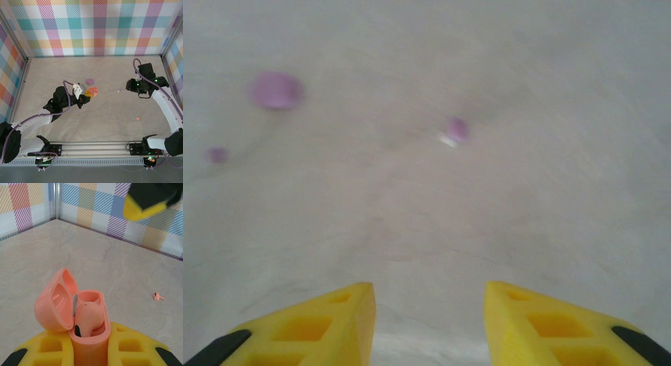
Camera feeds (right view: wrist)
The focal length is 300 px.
Robot self-check: advance 60 cm in gripper direction; still short of the smaller purple blob at [216, 155]? Write 1 for yes and 0 for no.

0

How far ahead, along the approach direction, is the purple earbud at [455, 129] from the gripper fingers?

Approx. 22.9 cm

The smaller purple blob at [216, 155], left of the hand or right of it?

Left

Is the purple earbud at [455, 129] leftward or rightward of the gripper?

Right

